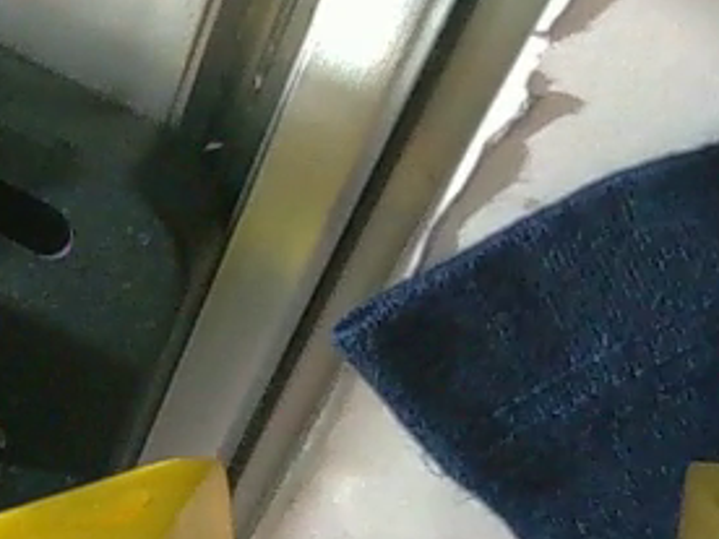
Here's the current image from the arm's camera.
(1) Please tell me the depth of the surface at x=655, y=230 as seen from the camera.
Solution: Around 9 centimeters.
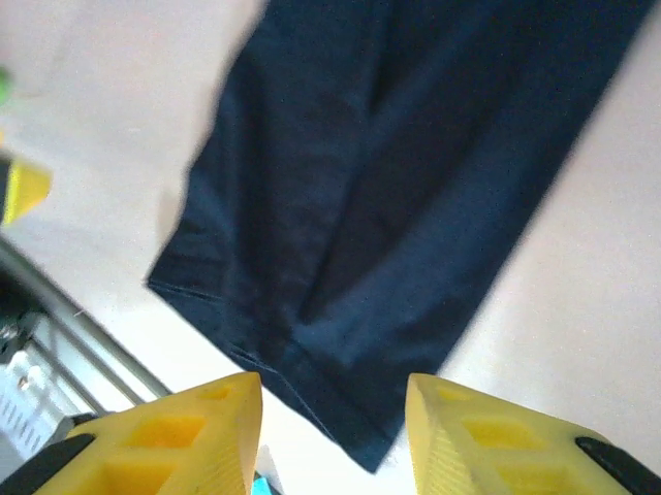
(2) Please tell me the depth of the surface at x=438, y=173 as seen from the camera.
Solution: Around 25 centimeters.
